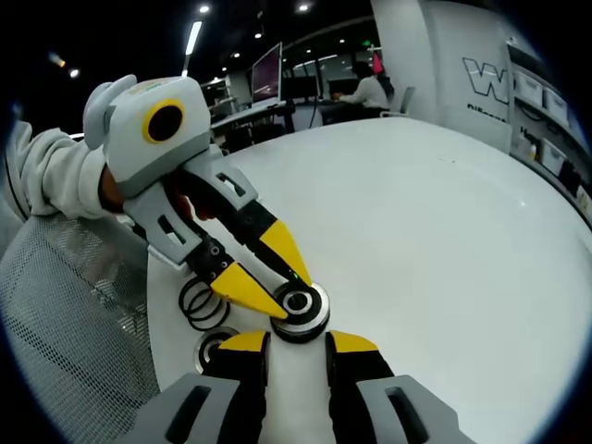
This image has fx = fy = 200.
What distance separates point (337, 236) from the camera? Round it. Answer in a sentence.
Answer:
It's 20 centimetres away.
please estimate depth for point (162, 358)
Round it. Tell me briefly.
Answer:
Somewhere near 11 centimetres.
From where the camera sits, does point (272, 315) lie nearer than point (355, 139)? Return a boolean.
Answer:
True
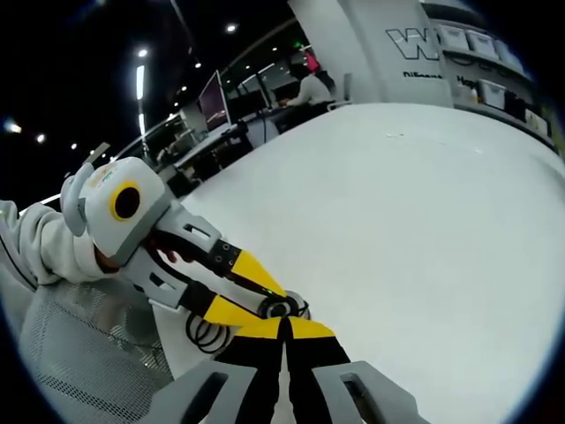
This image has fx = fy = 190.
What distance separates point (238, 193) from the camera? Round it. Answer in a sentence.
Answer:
It's 38 centimetres away.
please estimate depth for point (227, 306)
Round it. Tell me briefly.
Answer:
Somewhere near 11 centimetres.
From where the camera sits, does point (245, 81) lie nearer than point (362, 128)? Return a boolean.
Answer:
False
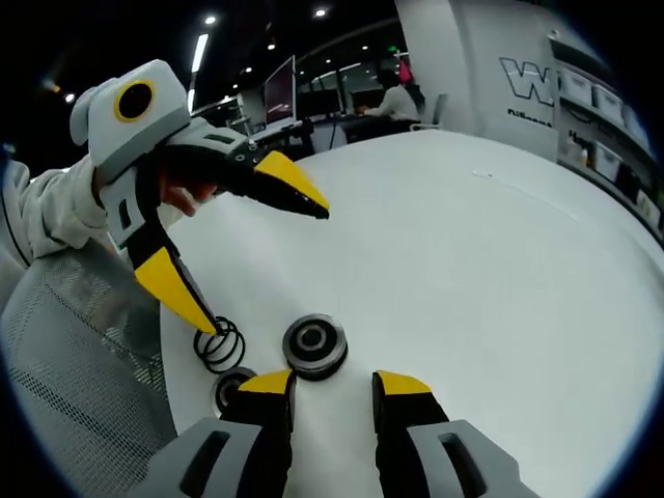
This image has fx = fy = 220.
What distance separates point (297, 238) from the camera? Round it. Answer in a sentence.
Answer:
It's 26 centimetres away.
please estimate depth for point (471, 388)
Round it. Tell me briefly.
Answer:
Somewhere near 10 centimetres.
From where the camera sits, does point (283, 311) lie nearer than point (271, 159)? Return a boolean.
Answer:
False
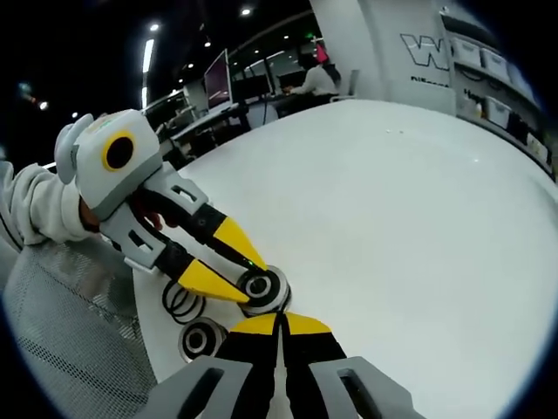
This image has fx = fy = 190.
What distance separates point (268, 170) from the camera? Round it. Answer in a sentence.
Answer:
It's 31 centimetres away.
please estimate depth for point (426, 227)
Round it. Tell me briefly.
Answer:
Somewhere near 14 centimetres.
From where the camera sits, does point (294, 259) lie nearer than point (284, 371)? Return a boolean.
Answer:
False
